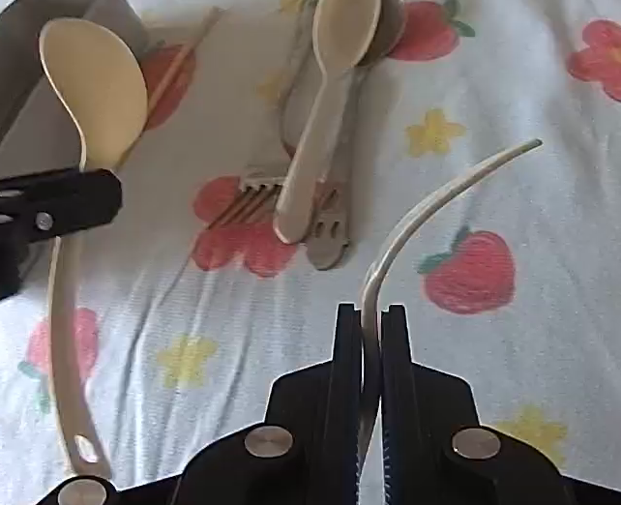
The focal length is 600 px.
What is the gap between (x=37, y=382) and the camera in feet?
0.843

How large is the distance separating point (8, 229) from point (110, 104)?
8.6 cm

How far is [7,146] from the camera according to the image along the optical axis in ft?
0.894

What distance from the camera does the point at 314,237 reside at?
0.242m

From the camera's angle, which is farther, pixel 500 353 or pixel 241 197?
pixel 241 197

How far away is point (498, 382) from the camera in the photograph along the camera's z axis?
0.189 metres

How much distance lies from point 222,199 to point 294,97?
2.56 inches

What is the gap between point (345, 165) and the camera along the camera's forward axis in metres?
0.257

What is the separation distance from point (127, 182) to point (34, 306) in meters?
0.082

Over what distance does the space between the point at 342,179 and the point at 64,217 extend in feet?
0.407

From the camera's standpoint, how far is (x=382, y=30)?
0.282m

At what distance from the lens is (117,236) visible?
28.5 cm

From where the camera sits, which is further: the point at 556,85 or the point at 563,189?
the point at 556,85

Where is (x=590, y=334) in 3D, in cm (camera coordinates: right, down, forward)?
(9.3, 3.0, 18.4)

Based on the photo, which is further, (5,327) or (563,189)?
(5,327)

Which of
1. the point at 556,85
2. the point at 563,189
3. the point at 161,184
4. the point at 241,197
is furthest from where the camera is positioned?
the point at 161,184

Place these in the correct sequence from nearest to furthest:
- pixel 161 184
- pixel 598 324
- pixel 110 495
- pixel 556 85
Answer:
pixel 110 495 < pixel 598 324 < pixel 556 85 < pixel 161 184

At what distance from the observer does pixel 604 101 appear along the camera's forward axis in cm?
22.6

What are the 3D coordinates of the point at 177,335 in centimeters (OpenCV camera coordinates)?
(-5.5, 3.5, 24.4)

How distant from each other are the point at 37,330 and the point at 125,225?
7.0 centimetres

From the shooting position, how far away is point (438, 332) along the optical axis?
0.673ft

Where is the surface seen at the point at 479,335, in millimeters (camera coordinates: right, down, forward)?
(58, 29, 199)

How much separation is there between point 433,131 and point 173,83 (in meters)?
0.166
